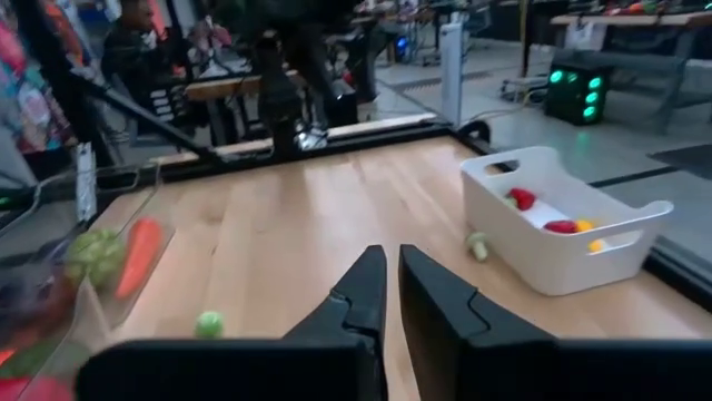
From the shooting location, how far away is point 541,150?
19.68 inches

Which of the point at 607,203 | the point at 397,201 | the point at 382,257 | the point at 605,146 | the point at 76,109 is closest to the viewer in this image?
the point at 382,257

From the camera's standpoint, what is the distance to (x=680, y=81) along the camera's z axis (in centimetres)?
269.8

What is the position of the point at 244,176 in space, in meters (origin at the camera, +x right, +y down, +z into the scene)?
(-0.225, -0.052, 0.738)

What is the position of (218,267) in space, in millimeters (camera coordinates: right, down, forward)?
(-176, 85, 469)

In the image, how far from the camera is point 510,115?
367.6cm

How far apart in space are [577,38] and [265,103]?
12.201 feet

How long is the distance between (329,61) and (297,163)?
0.358m

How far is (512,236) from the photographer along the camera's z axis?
383mm

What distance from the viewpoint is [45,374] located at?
0.273m

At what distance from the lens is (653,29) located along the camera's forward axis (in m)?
2.825

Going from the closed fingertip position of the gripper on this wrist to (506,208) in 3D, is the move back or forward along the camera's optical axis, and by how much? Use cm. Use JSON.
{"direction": "forward", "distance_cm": 27.2}

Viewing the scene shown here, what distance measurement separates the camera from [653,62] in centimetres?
277.7

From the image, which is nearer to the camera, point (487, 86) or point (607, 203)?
point (607, 203)

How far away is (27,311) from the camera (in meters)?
0.357

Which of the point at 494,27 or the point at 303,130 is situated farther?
the point at 494,27

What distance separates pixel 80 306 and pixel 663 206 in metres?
0.528

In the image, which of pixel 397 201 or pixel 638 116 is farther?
pixel 638 116

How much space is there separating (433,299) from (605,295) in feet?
1.237

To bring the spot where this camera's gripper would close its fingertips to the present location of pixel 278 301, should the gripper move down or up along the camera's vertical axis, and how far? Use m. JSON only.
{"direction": "down", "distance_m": 0.091}

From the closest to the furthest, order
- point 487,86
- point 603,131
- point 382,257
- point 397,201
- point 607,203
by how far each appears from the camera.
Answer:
point 382,257
point 607,203
point 397,201
point 603,131
point 487,86

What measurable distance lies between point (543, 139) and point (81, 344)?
10.866ft

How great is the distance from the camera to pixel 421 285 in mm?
82

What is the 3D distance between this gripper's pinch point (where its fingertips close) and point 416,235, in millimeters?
385

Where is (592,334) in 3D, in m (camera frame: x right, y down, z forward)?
(0.211, 0.118, 0.322)

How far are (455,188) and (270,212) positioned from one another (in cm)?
30.1

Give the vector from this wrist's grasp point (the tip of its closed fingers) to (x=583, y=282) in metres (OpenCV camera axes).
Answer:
(0.217, 0.061, 0.252)
